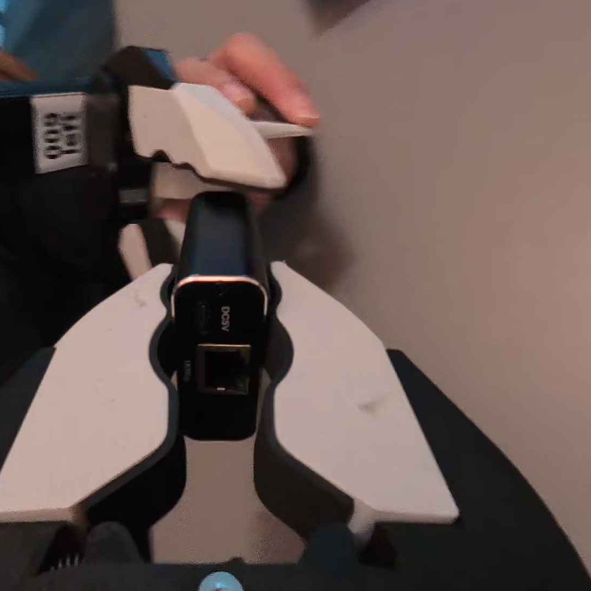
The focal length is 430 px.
Q: Depth to the surface at (420, 230), please.
(A) 24.1 cm
(B) 74.9 cm
(C) 35.2 cm
(D) 51.3 cm
A: A
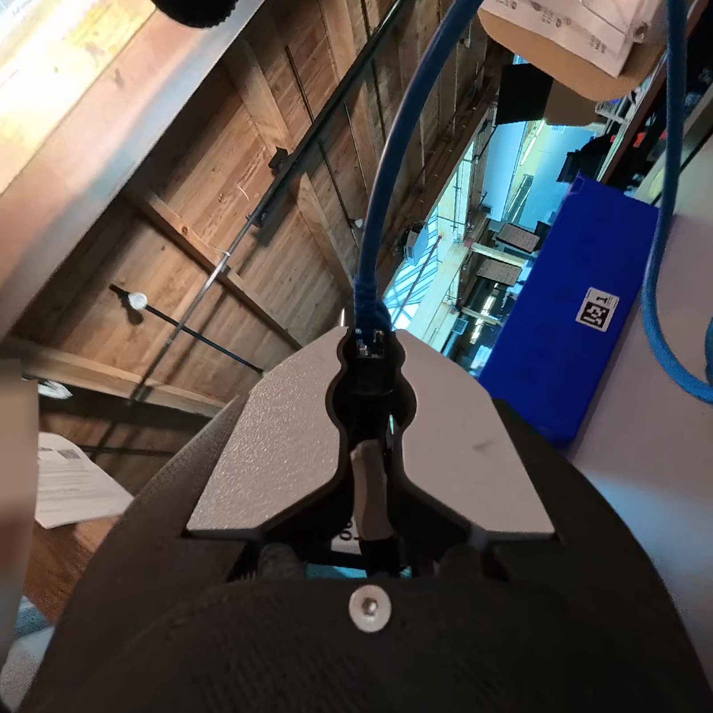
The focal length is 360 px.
Q: Depth to the grey table located at (684, 532), please.
(A) 10.0 cm
(B) 14.5 cm
A: B
